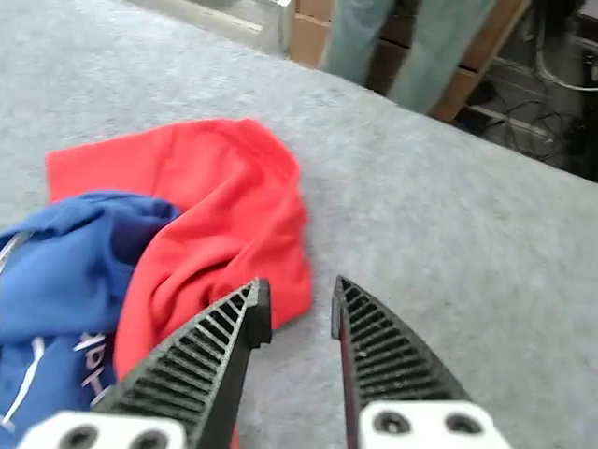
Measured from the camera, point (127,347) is 24.8 centimetres away.
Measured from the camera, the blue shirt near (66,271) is 25.3 centimetres away.
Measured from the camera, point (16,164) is 36.8 centimetres away.
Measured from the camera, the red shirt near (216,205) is 31.7 centimetres away.
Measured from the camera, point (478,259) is 35.4 centimetres away.
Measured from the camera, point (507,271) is 35.0 centimetres away.
